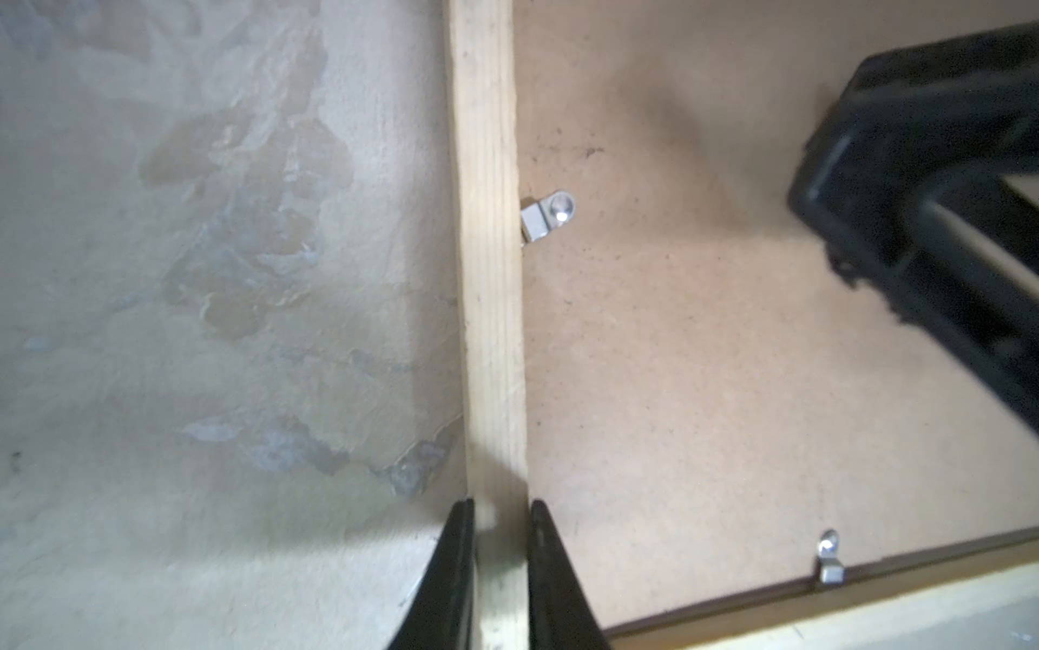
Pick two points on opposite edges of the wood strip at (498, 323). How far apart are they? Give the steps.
Real size ≈ 1.5 cm
Edge pixels: (461, 325), (521, 323)
Apparent size = √((521 − 461)² + (325 − 323)²) = 60 px
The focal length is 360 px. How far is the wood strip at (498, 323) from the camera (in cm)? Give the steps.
Distance from the camera = focal length × real size ÷ apparent size = 360 × 1.5 ÷ 60 = 9.0 cm
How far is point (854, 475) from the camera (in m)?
0.127
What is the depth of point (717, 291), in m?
0.113
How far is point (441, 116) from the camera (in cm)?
9.9
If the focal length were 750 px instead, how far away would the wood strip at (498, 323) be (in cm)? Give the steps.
Distance from the camera = focal length × real size ÷ apparent size = 750 × 1.5 ÷ 60 = 18.8 cm
